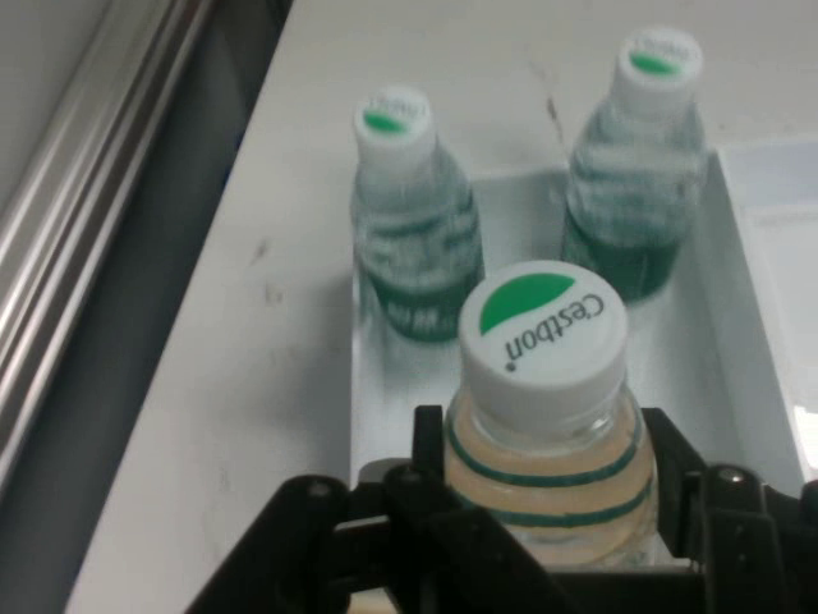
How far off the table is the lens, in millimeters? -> 412
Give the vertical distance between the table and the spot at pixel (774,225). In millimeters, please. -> 75
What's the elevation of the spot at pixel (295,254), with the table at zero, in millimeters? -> 0
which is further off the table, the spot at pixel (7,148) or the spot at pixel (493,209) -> spot at pixel (493,209)
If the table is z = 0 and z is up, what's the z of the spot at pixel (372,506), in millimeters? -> 277
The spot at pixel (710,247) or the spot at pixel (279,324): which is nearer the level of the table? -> spot at pixel (279,324)
